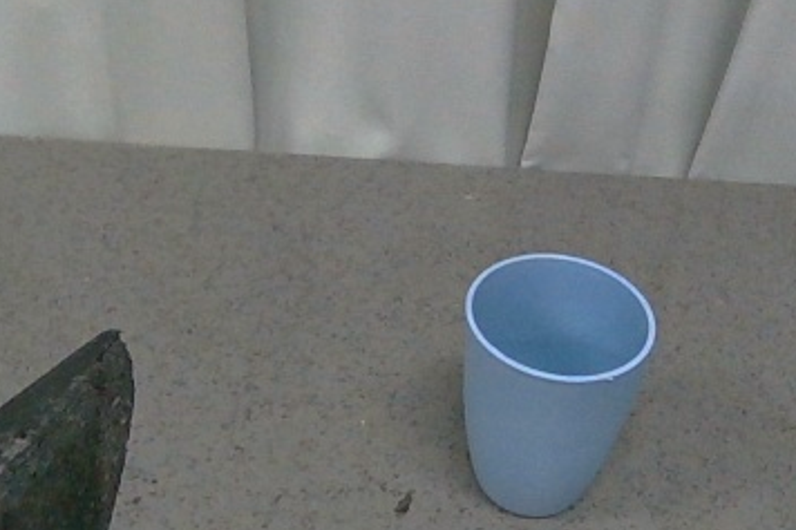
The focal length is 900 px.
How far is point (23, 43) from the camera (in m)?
0.643
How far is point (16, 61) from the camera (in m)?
0.652
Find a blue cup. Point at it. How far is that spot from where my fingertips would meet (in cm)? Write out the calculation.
Where the fingertips would meet: at (492, 389), depth: about 10.2 cm
Blue cup: at (555, 381), depth: about 34.3 cm
Ahead = object depth - fingertip depth = 34.3 - 10.2 = 24.1 cm
Right of the fingertips: about 4.5 cm
Down from the fingertips: about 4.8 cm
Straight-line distance = sqrt(ahead^2 + right^2 + down^2) = sqrt(24.1^2 + 4.5^2 + 4.8^2) = 25.0 cm
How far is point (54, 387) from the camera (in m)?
0.087
